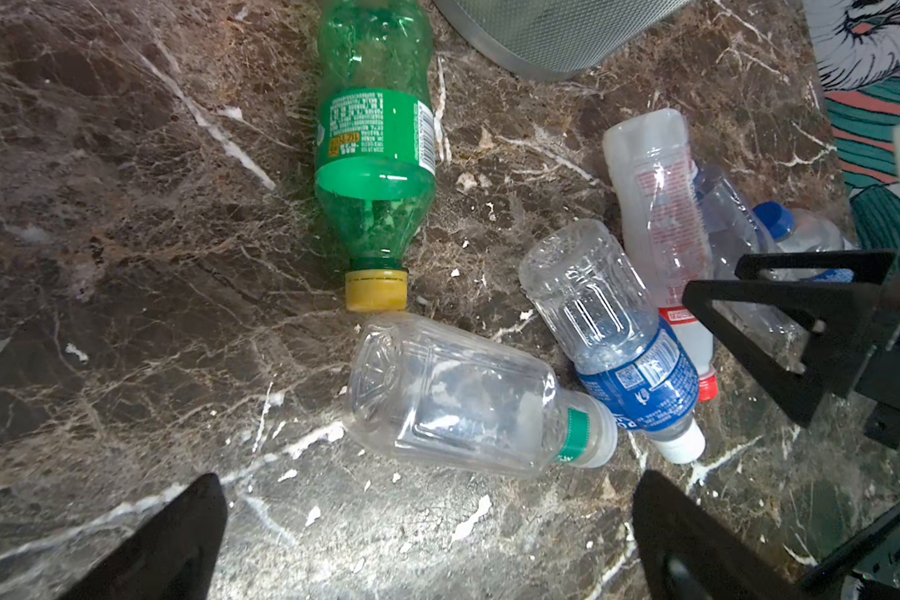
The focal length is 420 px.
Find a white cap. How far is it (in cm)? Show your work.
Position in the image: (682, 450)
Endpoints: (662, 455), (703, 435)
Span in the image = sqrt((703 - 662)**2 + (455 - 435)**2) = 46 px
True span ~ 2.9 cm
Distance = focal length * true span / span in the image = 420 * 2.9 / 46 = 26.5 cm
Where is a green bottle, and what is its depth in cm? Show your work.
Position in the image: (373, 150)
Endpoints: (317, 140), (433, 140)
Span in the image = 433 - 317 = 116 px
True span ~ 5.5 cm
Distance = focal length * true span / span in the image = 420 * 5.5 / 116 = 19.9 cm
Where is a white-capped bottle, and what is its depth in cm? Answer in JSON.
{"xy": [456, 401], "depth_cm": 18.0}
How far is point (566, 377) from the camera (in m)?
0.292
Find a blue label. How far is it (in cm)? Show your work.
Position in the image: (649, 391)
Endpoints: (610, 409), (687, 358)
Span in the image = sqrt((687 - 610)**2 + (409 - 358)**2) = 92 px
True span ~ 5.4 cm
Distance = focal length * true span / span in the image = 420 * 5.4 / 92 = 24.7 cm
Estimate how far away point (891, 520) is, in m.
0.460
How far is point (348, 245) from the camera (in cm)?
20.1
